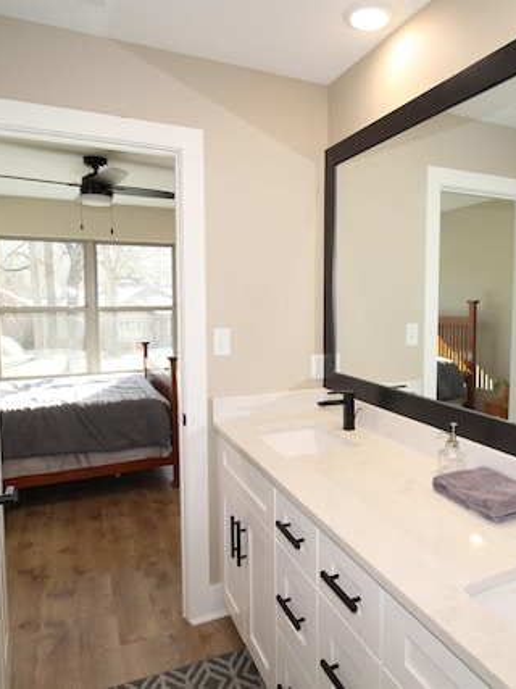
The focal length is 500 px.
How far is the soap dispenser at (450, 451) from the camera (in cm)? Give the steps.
Edges: (451, 422), (451, 472)
Actual size ≈ 14.9 cm
Size in pixels = 472 - 422 = 50 px
Distance from the camera = focal length · actual size / size in pixels = 500 · 14.9 / 50 = 149.0 cm
